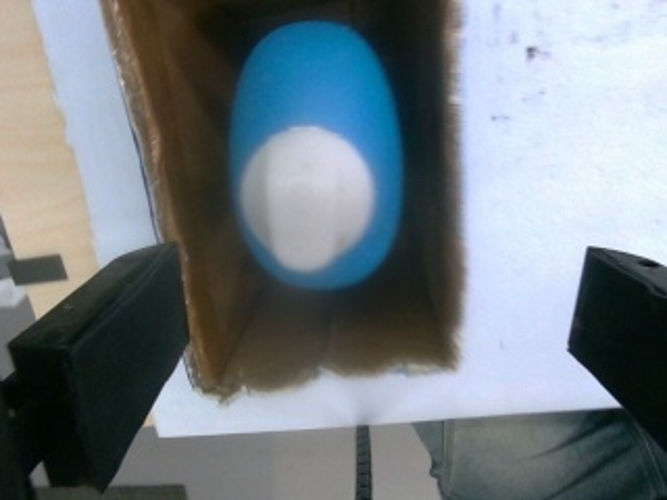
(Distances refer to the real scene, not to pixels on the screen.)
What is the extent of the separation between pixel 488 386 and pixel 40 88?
0.38 metres

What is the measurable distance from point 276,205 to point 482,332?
251mm

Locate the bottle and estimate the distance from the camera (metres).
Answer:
(313, 165), 0.119 metres

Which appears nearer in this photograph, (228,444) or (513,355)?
(513,355)

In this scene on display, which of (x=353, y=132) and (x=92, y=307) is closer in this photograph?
(x=92, y=307)

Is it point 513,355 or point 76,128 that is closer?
point 76,128

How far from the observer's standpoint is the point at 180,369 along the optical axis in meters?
0.35

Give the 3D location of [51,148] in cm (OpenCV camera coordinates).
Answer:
(-19.4, -6.9, 30.9)

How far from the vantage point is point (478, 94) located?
11.18 inches

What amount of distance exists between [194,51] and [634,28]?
0.26 m

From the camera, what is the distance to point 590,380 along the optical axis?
334 millimetres

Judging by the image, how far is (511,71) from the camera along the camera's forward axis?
27.9cm

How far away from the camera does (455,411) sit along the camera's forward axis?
1.140 feet

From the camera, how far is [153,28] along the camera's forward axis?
0.15 metres

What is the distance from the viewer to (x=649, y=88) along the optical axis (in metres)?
0.28

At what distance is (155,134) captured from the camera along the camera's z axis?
0.14 metres

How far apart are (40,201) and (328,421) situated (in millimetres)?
269

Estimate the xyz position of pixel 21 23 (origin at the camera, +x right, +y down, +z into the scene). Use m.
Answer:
(-0.198, -0.144, 0.286)
